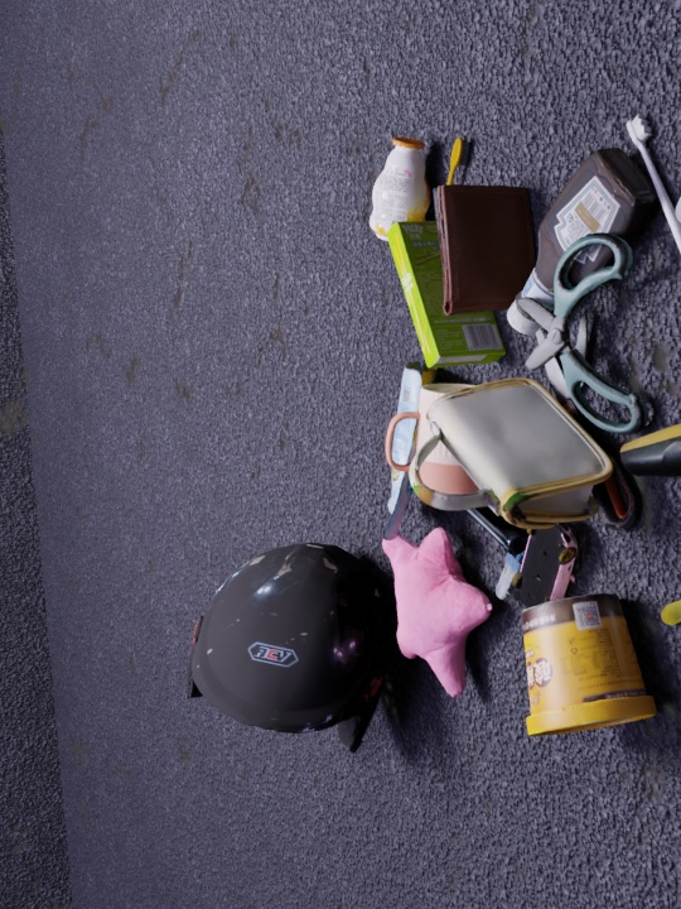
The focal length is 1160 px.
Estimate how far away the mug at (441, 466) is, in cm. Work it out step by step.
Edge pixels: (437, 383), (437, 492)
Physical span across the line of sight: about 11.4 cm
Apparent span = 492 - 383 = 109 px
Distance from the camera = focal length * physical span / apparent span = 1160 * 11.4 / 109 = 121.3 cm
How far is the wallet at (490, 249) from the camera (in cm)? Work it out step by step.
Edge pixels: (485, 185), (485, 311)
Physical span across the line of sight: about 12.1 cm
Apparent span = 311 - 185 = 126 px
Distance from the camera = focal length * physical span / apparent span = 1160 * 12.1 / 126 = 111.4 cm
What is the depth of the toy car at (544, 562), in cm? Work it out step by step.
Edge pixels: (561, 525), (532, 606)
Physical span across the line of sight: about 8.5 cm
Apparent span = sqrt((561 - 532)^2 + (606 - 525)^2) = 86 px
Distance from the camera = focal length * physical span / apparent span = 1160 * 8.5 / 86 = 114.7 cm
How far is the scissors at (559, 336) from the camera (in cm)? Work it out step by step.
Edge pixels: (587, 234), (610, 434)
Physical span across the line of sight: about 17.8 cm
Apparent span = sqrt((610 - 587)^2 + (434 - 234)^2) = 201 px
Distance from the camera = focal length * physical span / apparent span = 1160 * 17.8 / 201 = 102.7 cm
